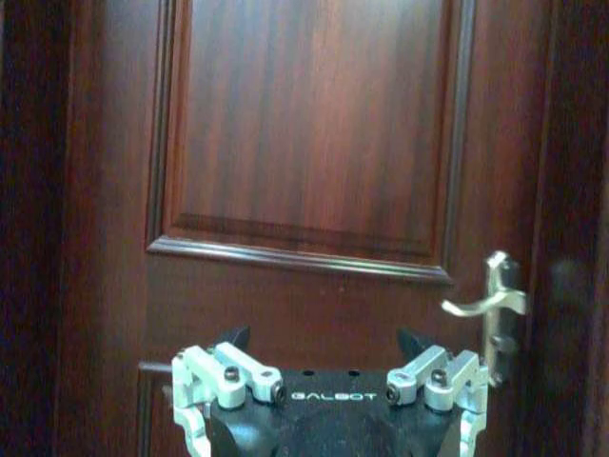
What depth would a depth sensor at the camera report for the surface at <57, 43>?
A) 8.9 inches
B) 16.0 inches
B

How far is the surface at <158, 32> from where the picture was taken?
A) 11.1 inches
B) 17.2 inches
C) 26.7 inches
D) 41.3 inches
B

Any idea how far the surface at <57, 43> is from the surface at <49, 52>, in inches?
0.7 inches

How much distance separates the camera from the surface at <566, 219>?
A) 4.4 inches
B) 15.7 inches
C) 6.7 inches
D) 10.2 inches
B

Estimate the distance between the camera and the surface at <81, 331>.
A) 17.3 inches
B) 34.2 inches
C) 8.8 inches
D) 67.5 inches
A

